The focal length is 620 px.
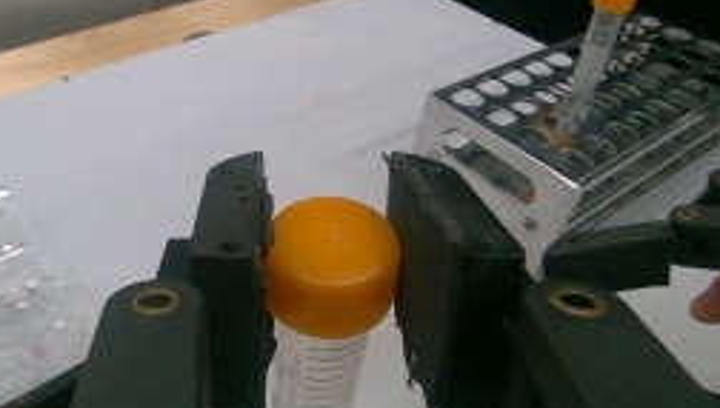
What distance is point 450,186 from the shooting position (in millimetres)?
98

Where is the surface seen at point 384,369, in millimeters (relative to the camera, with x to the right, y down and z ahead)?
(11, 82, 312)

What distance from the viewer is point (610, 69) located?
43.0 centimetres

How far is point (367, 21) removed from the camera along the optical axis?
1.978ft

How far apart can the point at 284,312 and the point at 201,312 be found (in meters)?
0.030

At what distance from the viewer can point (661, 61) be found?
44.7 centimetres

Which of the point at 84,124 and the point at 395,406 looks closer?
the point at 395,406

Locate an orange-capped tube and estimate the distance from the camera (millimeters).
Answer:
(330,326), 98 millimeters

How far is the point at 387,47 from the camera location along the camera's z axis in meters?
0.568

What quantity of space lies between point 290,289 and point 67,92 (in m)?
0.412

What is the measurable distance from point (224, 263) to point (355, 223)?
33 mm

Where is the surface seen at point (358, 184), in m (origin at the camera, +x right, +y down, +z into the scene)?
(-0.002, -0.013, 0.416)

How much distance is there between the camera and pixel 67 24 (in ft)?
5.941

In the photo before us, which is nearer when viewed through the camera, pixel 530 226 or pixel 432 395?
pixel 432 395

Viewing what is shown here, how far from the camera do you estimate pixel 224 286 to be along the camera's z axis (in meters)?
0.078

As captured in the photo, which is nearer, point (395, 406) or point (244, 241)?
point (244, 241)

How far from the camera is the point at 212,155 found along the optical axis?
0.412 metres
